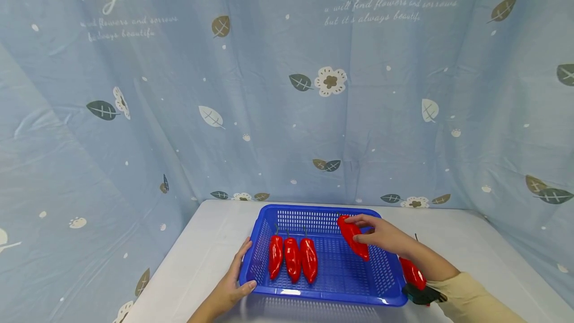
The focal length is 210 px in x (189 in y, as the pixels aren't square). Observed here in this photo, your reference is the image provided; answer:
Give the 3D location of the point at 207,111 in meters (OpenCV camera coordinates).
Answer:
(-0.231, -0.157, 0.590)

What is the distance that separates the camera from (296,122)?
587 millimetres

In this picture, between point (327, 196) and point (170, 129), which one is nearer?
point (170, 129)

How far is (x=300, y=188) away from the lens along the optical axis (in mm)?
742

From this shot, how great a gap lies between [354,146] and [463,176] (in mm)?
367

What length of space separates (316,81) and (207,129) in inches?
13.87

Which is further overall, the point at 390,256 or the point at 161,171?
the point at 161,171

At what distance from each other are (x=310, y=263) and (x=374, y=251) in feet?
0.568

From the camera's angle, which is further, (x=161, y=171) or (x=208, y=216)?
(x=208, y=216)

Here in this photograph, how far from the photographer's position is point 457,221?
64.9 cm

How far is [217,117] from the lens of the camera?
0.598 m

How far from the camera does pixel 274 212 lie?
2.075 feet

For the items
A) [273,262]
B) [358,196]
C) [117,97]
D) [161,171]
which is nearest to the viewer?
[117,97]

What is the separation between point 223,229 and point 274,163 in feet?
0.953

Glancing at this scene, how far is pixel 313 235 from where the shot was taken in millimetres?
638

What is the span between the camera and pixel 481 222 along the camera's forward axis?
0.620m

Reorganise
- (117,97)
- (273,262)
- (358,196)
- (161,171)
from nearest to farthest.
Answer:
(117,97) < (273,262) < (161,171) < (358,196)

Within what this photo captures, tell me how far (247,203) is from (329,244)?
1.134ft

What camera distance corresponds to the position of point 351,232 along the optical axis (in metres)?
0.498

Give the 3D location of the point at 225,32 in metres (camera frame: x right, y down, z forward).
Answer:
(-0.147, -0.329, 0.477)

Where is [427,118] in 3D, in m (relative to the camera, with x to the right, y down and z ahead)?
(0.386, -0.132, 0.578)

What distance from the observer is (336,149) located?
63.4 cm

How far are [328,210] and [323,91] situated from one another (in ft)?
1.235
